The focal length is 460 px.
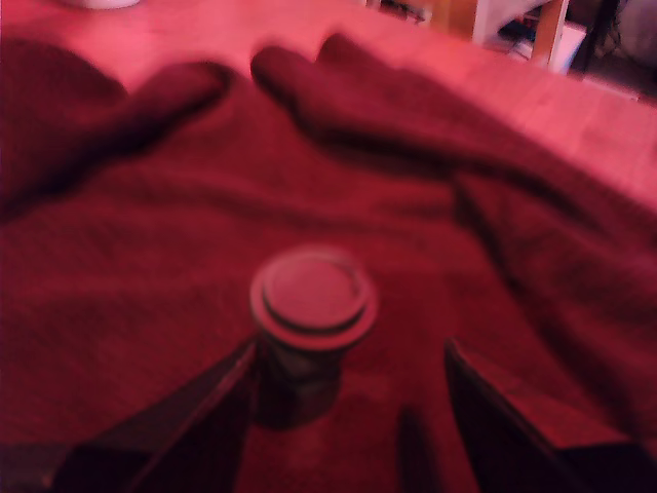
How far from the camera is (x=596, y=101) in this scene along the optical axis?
364 mm

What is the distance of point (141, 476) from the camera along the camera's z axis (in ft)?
0.226

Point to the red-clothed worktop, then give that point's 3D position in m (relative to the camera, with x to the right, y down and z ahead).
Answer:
[155,267], at (-0.067, 0.006, 0.176)

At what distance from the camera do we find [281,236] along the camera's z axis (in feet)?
0.642

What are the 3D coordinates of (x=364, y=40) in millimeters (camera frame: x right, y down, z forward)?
(28, -176, 390)

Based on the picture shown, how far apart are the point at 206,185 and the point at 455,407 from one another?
14.2 cm

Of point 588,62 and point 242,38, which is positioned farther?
point 588,62

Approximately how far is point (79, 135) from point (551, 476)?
0.659 ft

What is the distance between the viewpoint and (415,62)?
0.371 m

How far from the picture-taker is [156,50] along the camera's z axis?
0.324 metres

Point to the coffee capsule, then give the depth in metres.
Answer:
(311, 329), 0.121 metres

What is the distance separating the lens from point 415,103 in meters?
0.261

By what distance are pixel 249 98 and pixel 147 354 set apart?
0.503 feet

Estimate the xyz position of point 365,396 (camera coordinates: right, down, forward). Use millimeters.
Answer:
(11, 48, 150)

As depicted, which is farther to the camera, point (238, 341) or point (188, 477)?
point (238, 341)

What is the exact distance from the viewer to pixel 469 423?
0.106 metres

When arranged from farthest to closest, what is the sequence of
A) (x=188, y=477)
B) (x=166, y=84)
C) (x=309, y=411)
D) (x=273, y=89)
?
(x=273, y=89)
(x=166, y=84)
(x=309, y=411)
(x=188, y=477)

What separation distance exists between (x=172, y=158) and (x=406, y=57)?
234 millimetres

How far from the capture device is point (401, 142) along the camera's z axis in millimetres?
227
